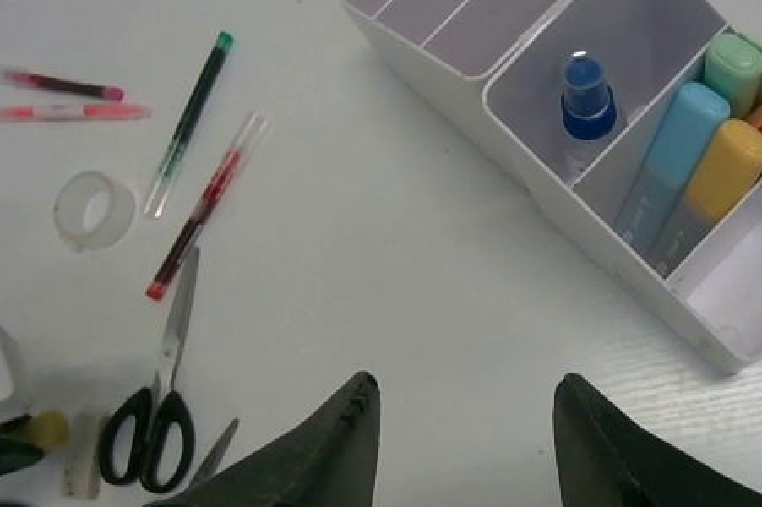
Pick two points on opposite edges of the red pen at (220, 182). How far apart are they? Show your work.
True size ~ 14.2 cm
Edge pixels: (151, 298), (261, 116)
Size in pixels = sqrt((261 - 151)**2 + (298 - 116)**2) = 213 px
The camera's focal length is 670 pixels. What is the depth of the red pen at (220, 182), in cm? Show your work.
Distance = focal length * true size / size in pixels = 670 * 14.2 / 213 = 44.7 cm
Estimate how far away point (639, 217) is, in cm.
32.2
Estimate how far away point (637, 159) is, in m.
0.300
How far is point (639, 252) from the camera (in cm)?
33.6
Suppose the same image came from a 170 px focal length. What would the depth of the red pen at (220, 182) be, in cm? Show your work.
Distance = focal length * true size / size in pixels = 170 * 14.2 / 213 = 11.3 cm
